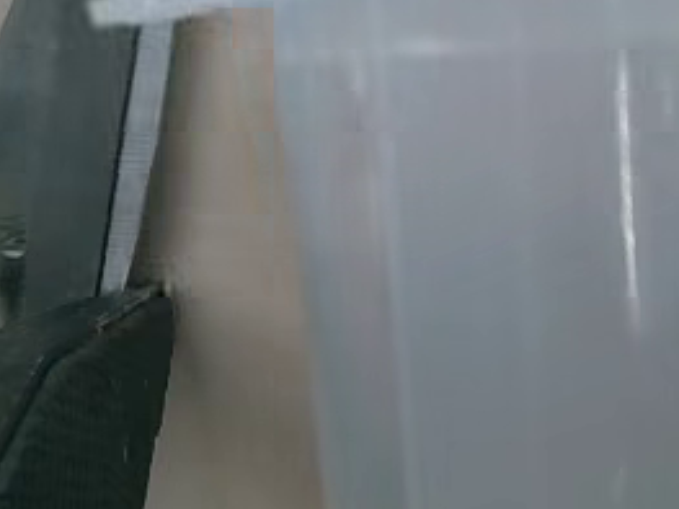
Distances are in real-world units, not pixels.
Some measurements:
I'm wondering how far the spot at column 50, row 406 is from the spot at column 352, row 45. 1.3in.
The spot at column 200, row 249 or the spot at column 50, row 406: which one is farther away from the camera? The spot at column 200, row 249.
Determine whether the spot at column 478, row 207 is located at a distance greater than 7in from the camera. No.
